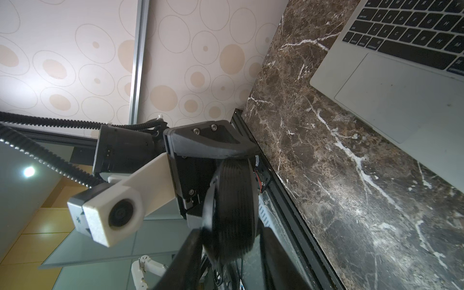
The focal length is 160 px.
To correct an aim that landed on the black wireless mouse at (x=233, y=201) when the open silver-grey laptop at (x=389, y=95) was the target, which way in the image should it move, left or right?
right
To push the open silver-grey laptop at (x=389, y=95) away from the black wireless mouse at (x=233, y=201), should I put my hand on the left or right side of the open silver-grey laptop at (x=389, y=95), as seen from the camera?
left
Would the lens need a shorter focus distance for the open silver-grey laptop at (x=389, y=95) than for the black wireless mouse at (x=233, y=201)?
no
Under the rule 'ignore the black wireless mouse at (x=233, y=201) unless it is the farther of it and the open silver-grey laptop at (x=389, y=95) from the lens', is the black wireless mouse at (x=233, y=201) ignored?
yes
